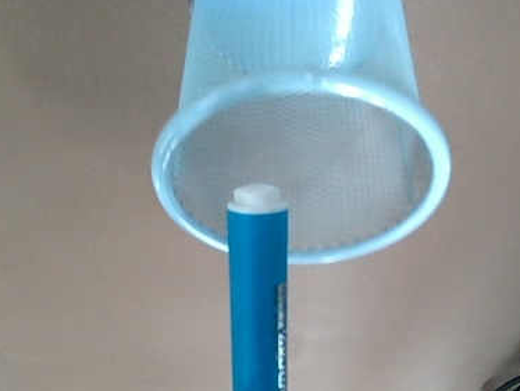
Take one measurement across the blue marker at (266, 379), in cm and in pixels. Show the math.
Physical span ~ 1.4 cm
Edges: (234, 379), (285, 379)
Apparent span = 285 - 234 = 51 px
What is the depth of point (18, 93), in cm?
25.0
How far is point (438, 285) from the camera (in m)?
0.431
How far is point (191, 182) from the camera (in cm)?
17.9
